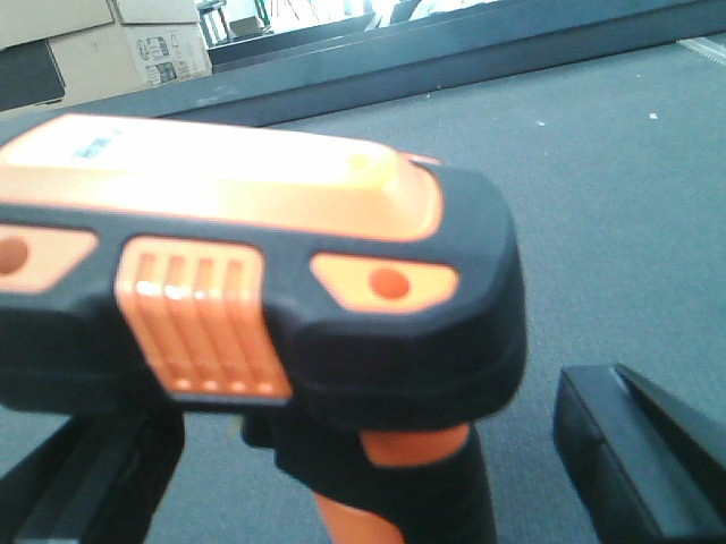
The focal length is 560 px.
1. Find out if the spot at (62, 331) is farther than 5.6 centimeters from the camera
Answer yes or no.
yes
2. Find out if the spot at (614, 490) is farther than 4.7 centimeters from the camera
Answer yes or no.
yes
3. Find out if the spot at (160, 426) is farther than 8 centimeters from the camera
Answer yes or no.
yes
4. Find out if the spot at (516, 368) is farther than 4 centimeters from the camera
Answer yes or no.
yes
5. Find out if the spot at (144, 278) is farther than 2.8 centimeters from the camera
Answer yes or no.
yes
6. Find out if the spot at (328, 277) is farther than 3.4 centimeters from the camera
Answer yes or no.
yes
